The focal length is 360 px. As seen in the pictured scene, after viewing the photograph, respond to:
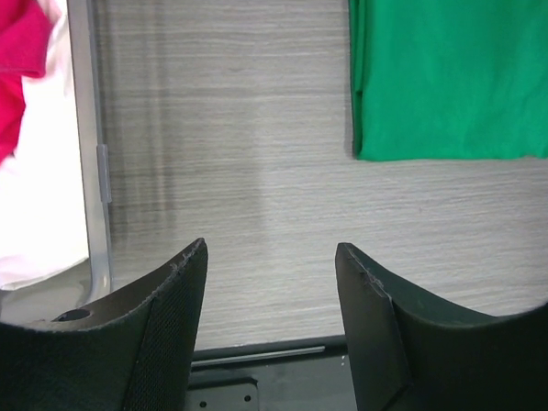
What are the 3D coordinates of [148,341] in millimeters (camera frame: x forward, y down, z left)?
(80, 30, 28)

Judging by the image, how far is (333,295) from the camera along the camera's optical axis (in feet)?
1.112

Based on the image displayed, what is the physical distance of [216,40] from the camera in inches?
11.90

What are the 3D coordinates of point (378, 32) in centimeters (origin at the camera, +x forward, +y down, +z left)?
(30.8, -15.0, -9.1)

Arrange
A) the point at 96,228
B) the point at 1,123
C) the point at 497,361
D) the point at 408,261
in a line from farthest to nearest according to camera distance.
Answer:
the point at 408,261 > the point at 1,123 > the point at 96,228 > the point at 497,361

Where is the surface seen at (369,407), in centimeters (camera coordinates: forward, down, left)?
(9.8, 5.6, -2.6)

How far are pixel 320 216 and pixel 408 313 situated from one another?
0.257m

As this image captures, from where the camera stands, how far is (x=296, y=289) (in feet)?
1.094

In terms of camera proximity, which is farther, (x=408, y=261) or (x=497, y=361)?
(x=408, y=261)

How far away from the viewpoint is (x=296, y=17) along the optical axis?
309 millimetres

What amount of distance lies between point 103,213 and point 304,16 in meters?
0.231

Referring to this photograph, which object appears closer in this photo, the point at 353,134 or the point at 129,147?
the point at 129,147

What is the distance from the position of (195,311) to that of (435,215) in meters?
0.287

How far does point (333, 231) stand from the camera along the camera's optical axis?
1.091 feet

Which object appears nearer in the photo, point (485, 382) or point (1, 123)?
point (485, 382)

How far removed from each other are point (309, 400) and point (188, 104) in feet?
0.970

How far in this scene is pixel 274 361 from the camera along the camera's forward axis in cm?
33.9

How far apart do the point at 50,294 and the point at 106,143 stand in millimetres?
135

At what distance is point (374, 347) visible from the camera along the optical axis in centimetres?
9.4

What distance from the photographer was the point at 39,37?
22.5cm

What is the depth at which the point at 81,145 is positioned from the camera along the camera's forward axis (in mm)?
217

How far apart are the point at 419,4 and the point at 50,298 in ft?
1.340

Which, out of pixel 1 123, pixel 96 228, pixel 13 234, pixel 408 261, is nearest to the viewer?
pixel 96 228
